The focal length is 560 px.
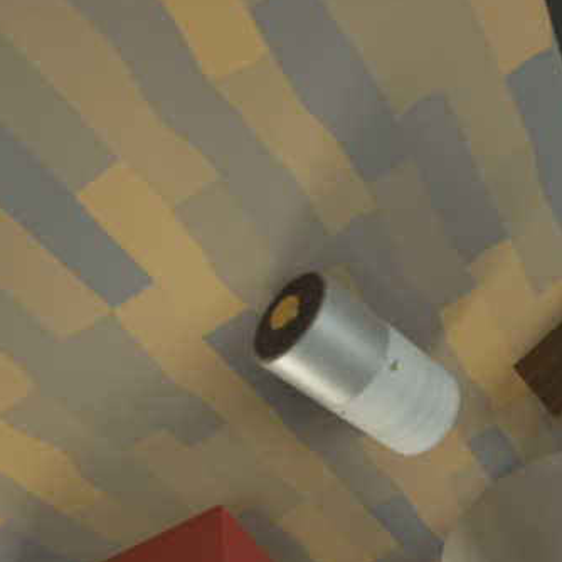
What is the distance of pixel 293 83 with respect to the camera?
121mm

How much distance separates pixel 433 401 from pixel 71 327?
8.9 cm

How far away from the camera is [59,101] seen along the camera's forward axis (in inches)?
4.64

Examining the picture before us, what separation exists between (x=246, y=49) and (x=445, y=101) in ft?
0.147

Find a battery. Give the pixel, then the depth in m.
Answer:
(355,364), 0.124 m

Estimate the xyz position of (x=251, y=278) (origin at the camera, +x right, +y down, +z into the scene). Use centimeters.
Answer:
(-0.7, 0.0, 14.0)

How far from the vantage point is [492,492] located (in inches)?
7.29

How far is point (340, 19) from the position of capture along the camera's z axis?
11.7 centimetres

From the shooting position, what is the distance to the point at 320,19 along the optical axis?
0.116 m

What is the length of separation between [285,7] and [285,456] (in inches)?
4.68

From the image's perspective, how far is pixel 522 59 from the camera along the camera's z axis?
124 mm

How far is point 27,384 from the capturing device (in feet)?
0.475

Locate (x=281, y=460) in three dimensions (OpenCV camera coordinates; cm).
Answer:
(0.0, 5.4, 16.8)

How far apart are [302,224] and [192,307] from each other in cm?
3.4

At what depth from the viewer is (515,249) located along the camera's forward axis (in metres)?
0.145
